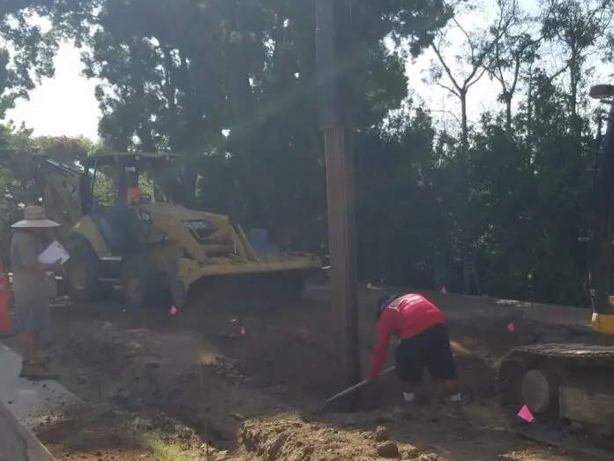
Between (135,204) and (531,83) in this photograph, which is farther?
(531,83)

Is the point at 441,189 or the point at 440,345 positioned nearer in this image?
the point at 440,345

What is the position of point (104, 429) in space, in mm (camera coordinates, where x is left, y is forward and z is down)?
(1473, 7583, 1456)

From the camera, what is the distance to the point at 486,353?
11.1m

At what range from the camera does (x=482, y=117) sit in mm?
21038

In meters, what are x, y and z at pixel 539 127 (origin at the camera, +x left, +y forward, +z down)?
(-4.29, 18.62, -1.90)

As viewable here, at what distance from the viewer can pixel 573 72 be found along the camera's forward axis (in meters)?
20.7

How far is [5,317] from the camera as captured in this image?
1275 centimetres

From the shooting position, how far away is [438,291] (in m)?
19.5

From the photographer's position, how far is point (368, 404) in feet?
28.6

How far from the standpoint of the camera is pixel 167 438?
7951 millimetres

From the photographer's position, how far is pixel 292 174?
826 inches

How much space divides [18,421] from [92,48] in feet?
61.0

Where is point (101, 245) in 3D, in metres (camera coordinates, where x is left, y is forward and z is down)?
(3.21, 16.38, 0.23)

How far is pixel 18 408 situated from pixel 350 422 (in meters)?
2.65

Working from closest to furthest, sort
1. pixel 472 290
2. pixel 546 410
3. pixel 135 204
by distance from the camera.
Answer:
1. pixel 546 410
2. pixel 135 204
3. pixel 472 290

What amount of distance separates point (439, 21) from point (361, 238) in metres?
4.91

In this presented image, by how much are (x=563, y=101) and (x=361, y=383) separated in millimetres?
12846

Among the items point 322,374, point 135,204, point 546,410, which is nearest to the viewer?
point 546,410

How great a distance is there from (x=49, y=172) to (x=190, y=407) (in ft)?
34.7

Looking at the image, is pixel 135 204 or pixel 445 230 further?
pixel 445 230

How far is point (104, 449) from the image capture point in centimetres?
694

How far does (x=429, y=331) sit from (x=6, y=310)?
21.0 ft
